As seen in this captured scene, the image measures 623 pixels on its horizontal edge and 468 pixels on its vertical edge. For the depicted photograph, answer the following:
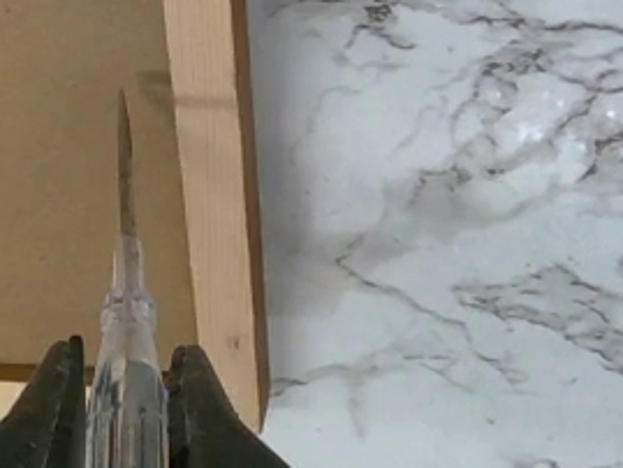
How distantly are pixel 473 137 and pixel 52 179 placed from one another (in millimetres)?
107

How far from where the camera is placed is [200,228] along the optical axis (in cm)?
22.6

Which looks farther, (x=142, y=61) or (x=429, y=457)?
(x=429, y=457)

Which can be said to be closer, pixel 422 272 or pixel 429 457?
pixel 422 272

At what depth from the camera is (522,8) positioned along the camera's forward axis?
219 millimetres

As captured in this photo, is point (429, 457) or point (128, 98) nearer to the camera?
point (128, 98)

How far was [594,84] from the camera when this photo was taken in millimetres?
225

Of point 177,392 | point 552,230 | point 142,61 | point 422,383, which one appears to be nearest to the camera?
point 177,392

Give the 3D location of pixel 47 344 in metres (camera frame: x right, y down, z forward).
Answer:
(-0.076, 0.032, 0.254)

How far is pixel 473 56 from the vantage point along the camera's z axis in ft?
0.737

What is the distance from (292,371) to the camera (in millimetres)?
263

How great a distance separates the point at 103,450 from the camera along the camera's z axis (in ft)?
0.364

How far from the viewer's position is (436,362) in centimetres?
25.8

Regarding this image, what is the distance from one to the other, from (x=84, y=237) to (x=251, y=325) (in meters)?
0.050

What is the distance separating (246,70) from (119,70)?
1.21 inches

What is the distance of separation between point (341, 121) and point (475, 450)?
10.5 cm

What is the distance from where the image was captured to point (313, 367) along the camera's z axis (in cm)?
26.2

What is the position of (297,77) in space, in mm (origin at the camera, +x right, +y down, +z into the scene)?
(-4, -39, 230)

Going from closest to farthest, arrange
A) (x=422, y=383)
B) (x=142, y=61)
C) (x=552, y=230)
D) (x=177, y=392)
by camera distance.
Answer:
(x=177, y=392)
(x=142, y=61)
(x=552, y=230)
(x=422, y=383)

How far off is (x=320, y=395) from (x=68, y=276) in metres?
0.080

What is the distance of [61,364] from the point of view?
0.420 feet

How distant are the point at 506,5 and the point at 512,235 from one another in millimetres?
58

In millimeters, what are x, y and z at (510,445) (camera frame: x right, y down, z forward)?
(55, 60, 267)
